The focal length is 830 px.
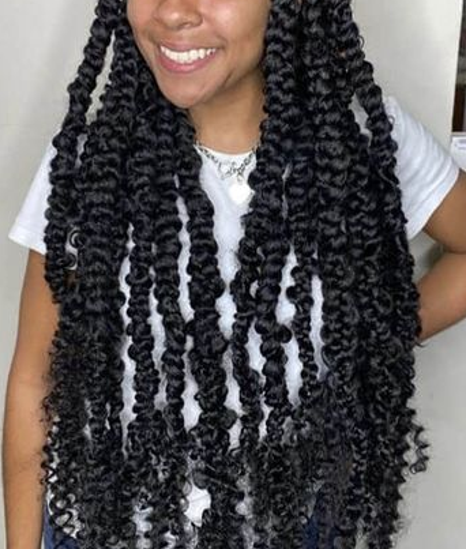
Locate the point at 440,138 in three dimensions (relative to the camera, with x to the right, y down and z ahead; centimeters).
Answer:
(25, -17, 100)

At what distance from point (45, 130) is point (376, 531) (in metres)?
0.64

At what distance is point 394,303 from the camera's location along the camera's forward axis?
89 cm

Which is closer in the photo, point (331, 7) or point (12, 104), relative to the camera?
point (331, 7)

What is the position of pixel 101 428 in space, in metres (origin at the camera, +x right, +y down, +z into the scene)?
(-0.14, 0.16, 0.88)

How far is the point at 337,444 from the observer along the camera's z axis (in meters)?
0.90

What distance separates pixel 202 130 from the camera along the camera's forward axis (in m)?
0.84

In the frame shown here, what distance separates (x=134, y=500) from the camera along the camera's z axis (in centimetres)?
91

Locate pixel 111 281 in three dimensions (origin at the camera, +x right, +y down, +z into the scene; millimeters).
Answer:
(-119, 6, 826)

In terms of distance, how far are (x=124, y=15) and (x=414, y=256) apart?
0.48 meters

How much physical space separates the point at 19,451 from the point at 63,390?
0.33ft

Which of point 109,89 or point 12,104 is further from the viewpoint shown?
point 12,104

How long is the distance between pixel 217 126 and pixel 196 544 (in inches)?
17.5

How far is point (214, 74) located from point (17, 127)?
0.42 m

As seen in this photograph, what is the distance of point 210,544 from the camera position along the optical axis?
0.90 meters

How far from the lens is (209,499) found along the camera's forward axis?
91cm

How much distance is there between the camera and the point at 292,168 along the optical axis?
80cm

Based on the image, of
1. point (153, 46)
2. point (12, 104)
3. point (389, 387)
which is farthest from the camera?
point (12, 104)

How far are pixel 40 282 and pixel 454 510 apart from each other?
697 mm

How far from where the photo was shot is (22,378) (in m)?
0.92

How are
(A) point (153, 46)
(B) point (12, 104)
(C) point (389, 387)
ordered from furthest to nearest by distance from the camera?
1. (B) point (12, 104)
2. (C) point (389, 387)
3. (A) point (153, 46)

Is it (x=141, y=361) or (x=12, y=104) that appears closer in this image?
(x=141, y=361)

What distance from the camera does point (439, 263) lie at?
977mm
